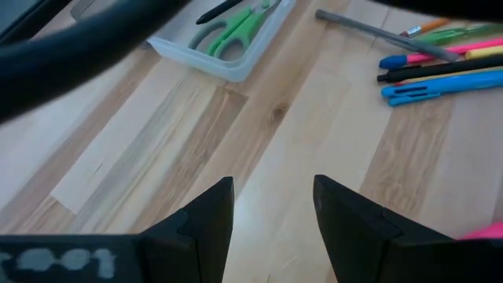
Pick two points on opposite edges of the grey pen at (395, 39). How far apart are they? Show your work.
Actual size ≈ 15.0 cm
Opposite edges: (316, 14), (457, 59)
Size in pixels = √((457 - 316)² + (59 - 14)²) = 148 px
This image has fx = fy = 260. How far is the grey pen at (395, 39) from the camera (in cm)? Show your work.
Distance from the camera = focal length · actual size / size in pixels = 260 · 15.0 / 148 = 26.4 cm
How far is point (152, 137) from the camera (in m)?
0.264
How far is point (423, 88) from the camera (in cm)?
22.7
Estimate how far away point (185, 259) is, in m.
0.051
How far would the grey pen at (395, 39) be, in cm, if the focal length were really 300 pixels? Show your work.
Distance from the camera = focal length · actual size / size in pixels = 300 · 15.0 / 148 = 30.4 cm
